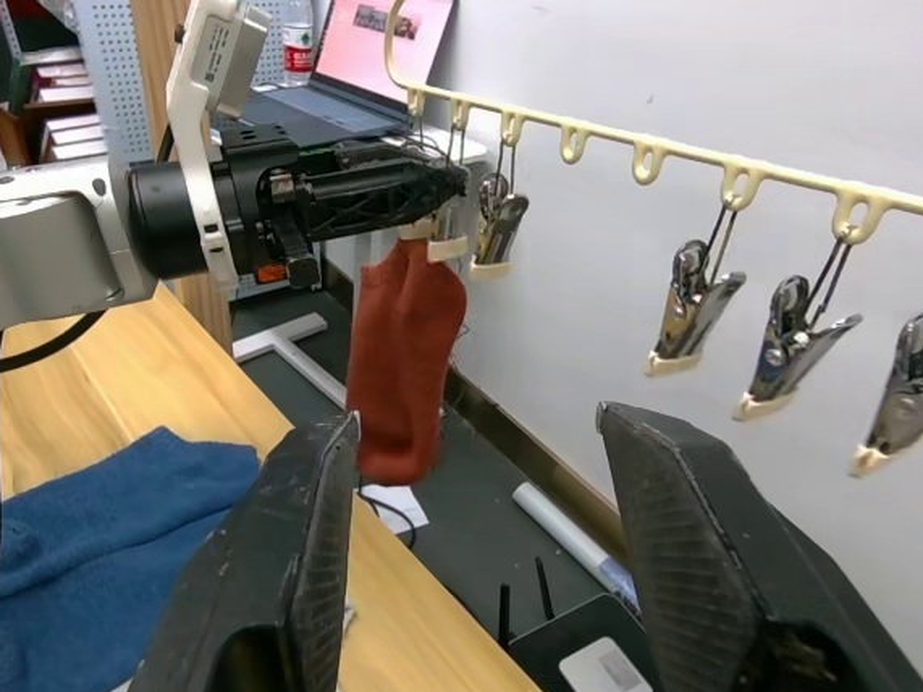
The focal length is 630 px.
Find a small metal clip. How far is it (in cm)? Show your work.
Pixel: (791, 350)
Edge pixels: (770, 313), (821, 357)
Apparent size = sqrt((821 - 770)^2 + (357 - 313)^2) = 67 px
Real size ≈ 2.2 cm
Depth = focal length * real size / apparent size = 630 * 2.2 / 67 = 20.7 cm
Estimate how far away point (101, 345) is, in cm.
53.0
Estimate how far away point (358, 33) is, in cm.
132.2
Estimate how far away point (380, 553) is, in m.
0.378
